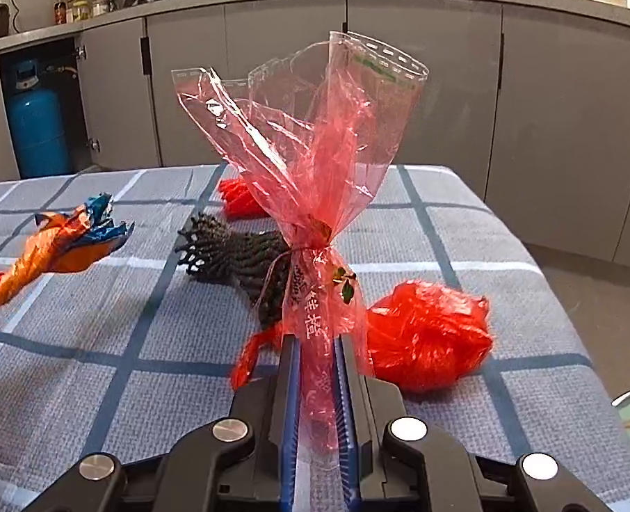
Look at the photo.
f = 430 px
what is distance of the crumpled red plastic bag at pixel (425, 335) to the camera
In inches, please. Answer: 8.0 in.
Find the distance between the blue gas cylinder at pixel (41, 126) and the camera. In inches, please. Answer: 61.6 in.
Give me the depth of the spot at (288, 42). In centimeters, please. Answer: 116.9 cm.
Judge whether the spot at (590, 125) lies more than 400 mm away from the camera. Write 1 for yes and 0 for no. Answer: 1
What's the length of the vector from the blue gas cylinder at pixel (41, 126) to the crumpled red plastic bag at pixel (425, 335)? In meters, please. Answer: 1.955 m.
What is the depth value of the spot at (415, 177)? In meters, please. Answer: 0.464 m.
